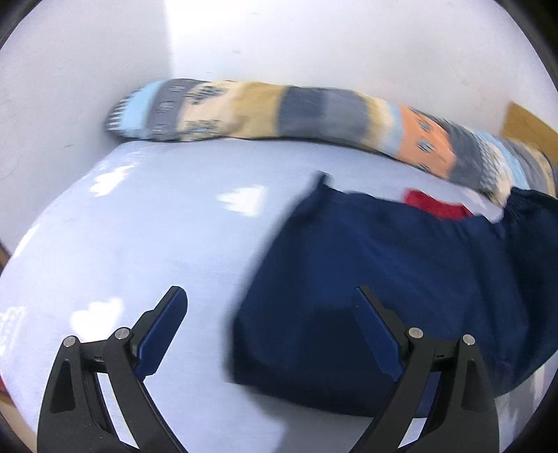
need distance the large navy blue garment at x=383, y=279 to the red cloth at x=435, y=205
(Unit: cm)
22.5 centimetres

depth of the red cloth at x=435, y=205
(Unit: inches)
12.0 inches

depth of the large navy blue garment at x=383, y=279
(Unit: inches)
8.2 inches

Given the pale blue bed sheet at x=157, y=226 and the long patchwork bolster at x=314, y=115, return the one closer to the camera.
The pale blue bed sheet

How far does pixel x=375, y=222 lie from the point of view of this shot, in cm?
27.4 centimetres

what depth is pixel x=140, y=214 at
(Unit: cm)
30.9 centimetres

